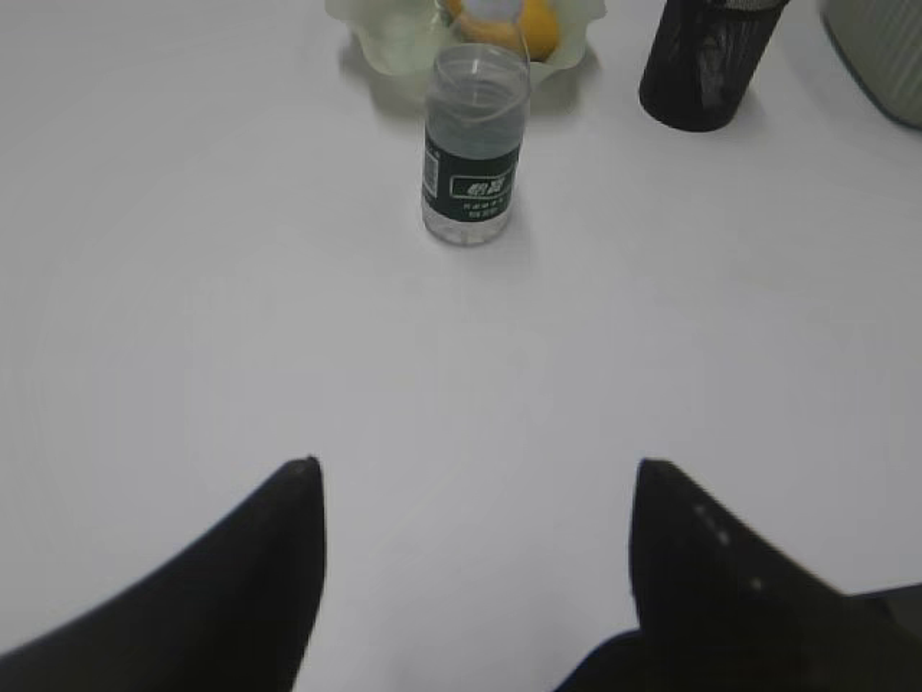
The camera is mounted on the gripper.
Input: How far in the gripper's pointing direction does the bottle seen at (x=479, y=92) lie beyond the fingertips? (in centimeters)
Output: 29.5 centimeters ahead.
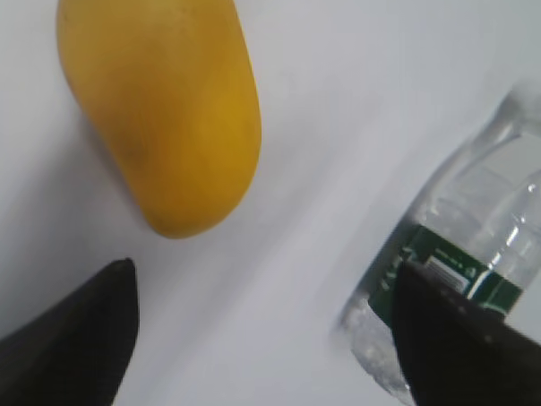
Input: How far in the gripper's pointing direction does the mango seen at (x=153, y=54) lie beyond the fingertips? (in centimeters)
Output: 4.4 centimeters ahead.
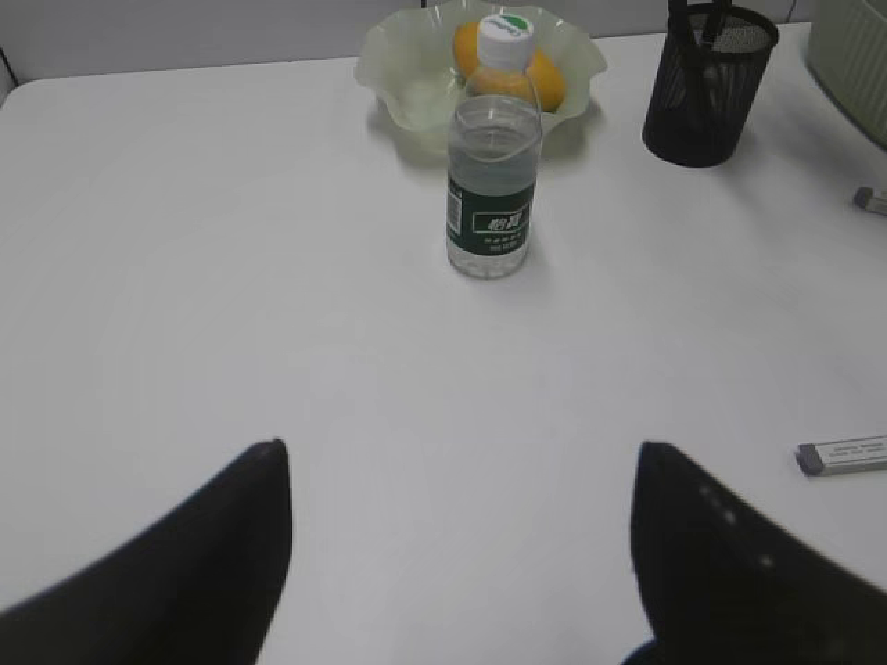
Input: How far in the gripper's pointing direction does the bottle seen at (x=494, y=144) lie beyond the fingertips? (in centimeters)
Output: 31.3 centimeters ahead.
